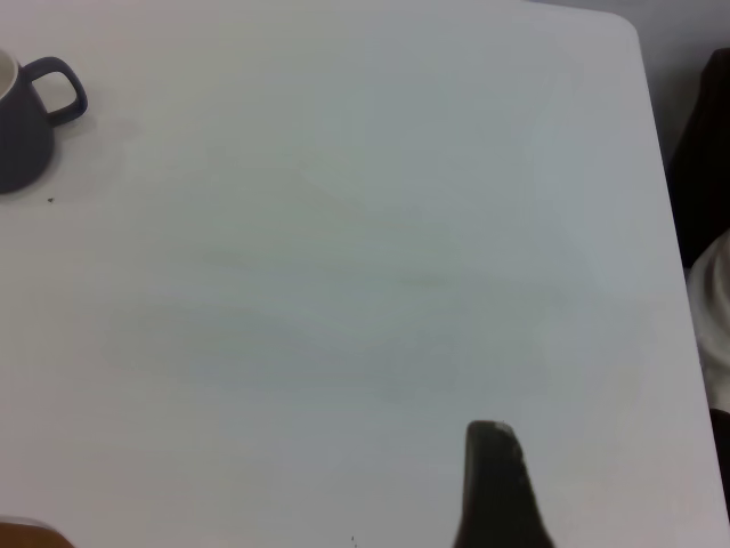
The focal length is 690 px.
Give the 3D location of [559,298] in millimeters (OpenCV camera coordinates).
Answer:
(161, 15, 557)

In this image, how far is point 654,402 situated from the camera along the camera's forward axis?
0.52 metres

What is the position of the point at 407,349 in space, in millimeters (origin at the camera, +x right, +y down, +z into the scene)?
(37, 53, 524)

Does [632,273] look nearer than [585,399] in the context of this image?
No

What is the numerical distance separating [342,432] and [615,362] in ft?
0.71

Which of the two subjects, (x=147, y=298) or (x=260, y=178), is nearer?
(x=147, y=298)

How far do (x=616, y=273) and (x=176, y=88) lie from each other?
422mm

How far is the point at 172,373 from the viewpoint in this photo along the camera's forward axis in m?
0.50

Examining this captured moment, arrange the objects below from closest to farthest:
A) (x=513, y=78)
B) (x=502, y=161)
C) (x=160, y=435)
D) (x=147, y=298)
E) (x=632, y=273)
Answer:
(x=160, y=435), (x=147, y=298), (x=632, y=273), (x=502, y=161), (x=513, y=78)

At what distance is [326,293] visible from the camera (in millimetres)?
544

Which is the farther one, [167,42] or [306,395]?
[167,42]

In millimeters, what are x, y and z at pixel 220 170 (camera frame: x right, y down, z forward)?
(-119, -94, 598)

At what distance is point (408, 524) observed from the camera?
0.46 metres

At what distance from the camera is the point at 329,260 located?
0.56 metres

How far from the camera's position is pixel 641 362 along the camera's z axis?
534 mm

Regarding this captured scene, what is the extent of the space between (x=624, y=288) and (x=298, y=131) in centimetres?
31.0

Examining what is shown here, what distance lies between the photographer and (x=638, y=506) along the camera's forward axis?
477 mm

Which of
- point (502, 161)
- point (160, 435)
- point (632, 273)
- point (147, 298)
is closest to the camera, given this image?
point (160, 435)

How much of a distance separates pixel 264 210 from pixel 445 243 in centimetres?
15.4

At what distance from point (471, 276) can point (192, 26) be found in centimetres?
37.4

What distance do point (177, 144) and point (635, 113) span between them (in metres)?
0.43

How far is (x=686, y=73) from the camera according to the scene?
3.266ft

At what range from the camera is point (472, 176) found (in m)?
0.61
